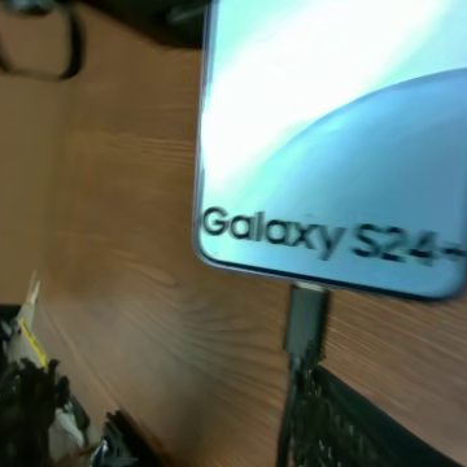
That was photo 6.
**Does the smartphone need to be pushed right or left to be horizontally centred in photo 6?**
left

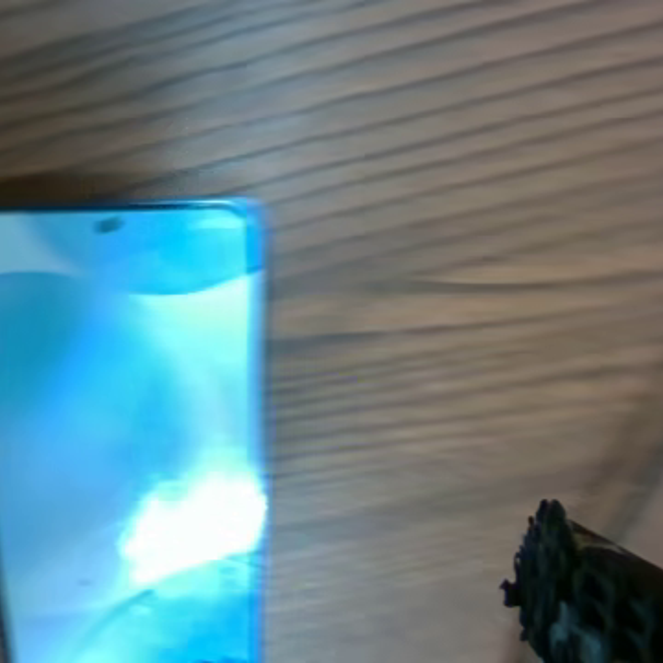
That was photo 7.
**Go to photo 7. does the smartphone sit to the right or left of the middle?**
left

